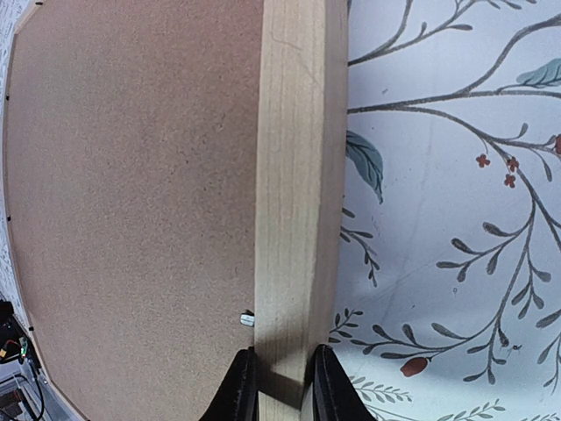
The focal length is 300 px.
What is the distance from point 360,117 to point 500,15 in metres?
0.061

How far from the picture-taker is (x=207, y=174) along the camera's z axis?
4.43 inches

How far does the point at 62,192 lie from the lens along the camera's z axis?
16.5 cm

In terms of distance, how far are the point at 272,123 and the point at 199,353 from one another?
0.360 ft

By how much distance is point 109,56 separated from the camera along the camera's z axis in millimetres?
133

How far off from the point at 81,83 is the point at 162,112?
3.32 inches

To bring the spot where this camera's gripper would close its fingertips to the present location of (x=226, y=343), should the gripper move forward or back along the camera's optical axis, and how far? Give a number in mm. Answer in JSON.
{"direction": "forward", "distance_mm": 25}

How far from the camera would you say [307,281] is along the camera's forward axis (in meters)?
0.078

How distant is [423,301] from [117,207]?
145 mm

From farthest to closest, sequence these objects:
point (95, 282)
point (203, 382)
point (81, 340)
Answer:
point (81, 340) → point (95, 282) → point (203, 382)

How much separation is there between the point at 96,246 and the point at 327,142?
14.8 cm

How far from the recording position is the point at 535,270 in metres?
0.070

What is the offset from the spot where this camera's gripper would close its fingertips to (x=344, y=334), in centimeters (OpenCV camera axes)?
(2.2, -0.6, 0.8)

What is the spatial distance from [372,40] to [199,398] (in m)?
0.178

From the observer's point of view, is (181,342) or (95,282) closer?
(181,342)

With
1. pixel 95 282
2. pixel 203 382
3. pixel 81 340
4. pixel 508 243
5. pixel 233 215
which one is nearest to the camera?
pixel 508 243

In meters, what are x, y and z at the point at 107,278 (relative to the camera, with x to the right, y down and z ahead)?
(-0.102, 0.040, 0.151)

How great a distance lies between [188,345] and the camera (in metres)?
0.129

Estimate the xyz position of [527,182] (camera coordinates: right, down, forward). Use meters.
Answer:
(0.074, -0.008, 0.069)

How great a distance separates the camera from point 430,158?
8.2 centimetres

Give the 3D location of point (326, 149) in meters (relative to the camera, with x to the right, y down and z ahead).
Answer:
(0.012, -0.016, 0.077)

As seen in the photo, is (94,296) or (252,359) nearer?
(252,359)

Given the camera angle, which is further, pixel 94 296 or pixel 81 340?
pixel 81 340

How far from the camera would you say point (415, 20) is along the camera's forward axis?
76mm

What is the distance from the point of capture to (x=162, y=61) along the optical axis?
0.385 ft

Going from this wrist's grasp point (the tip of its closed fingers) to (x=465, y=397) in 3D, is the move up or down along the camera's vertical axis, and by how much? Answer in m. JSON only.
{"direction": "down", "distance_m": 0.019}

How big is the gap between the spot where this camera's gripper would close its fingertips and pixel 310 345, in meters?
0.018
